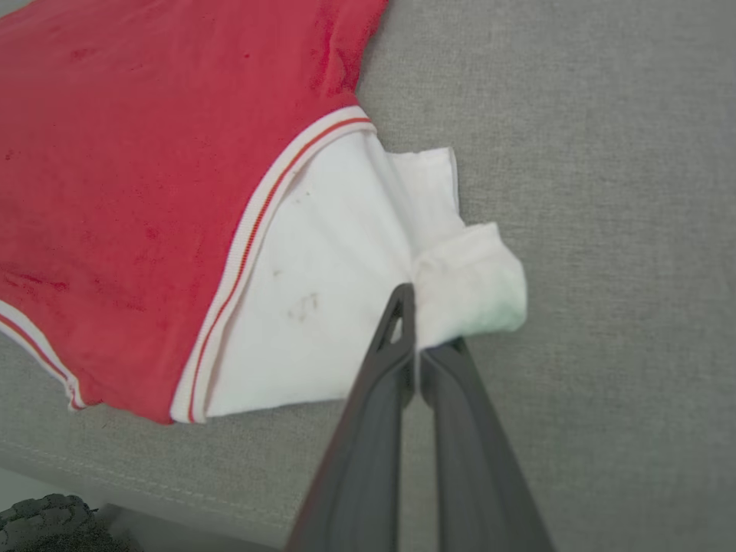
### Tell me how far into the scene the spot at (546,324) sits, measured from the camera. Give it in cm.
Close to 15.4 cm.

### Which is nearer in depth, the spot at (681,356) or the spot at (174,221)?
The nearer one is the spot at (681,356).

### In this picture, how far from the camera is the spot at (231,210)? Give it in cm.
About 19.9 cm.

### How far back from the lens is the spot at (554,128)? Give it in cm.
It's roughly 18.0 cm from the lens.

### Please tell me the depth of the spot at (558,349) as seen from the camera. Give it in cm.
The depth is 15.1 cm.

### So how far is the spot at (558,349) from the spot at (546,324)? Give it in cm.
Roughly 1.1 cm.

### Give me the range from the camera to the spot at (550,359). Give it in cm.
Depth: 15.0 cm.

